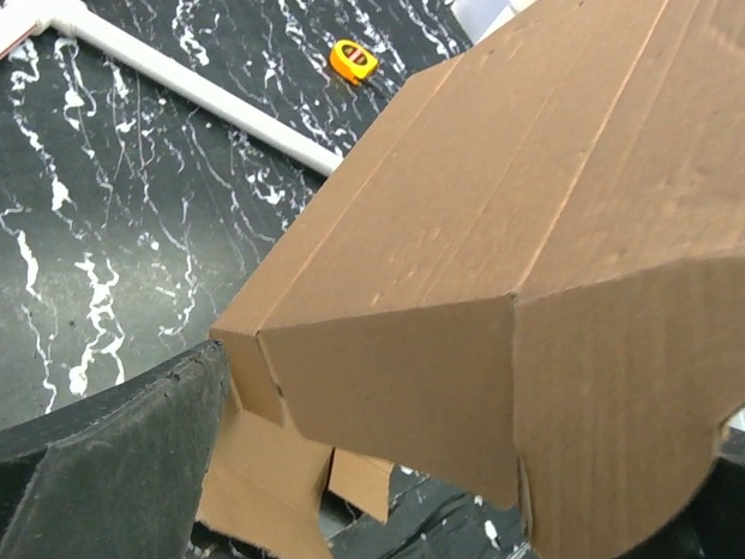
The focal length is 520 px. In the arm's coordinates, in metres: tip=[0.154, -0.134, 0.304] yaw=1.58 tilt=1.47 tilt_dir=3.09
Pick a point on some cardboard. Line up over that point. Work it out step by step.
Cardboard: pixel (280, 470)
Where the gripper would land: (172, 515)
Gap right in the image ~ 0.065 m
Gap up in the image ~ 0.032 m
Image right, in the arm's axes = (cos(yaw), sin(yaw)) = (cos(1.58), sin(1.58)) = (-0.009, 1.000)
Image up, in the arm's axes = (-sin(yaw), cos(yaw)) = (-1.000, -0.009)
Move = gap right * image right + gap up * image up = 0.065 * (-0.009, 1.000) + 0.032 * (-1.000, -0.009) = (-0.033, 0.065) m
New position = tip + move = (0.154, -0.134) + (-0.033, 0.065) = (0.121, -0.069) m
Distance to move = sqrt((-0.033)**2 + 0.065**2) = 0.073 m
Lined up already (within 0.02 m)? 0.073 >= 0.02, so no
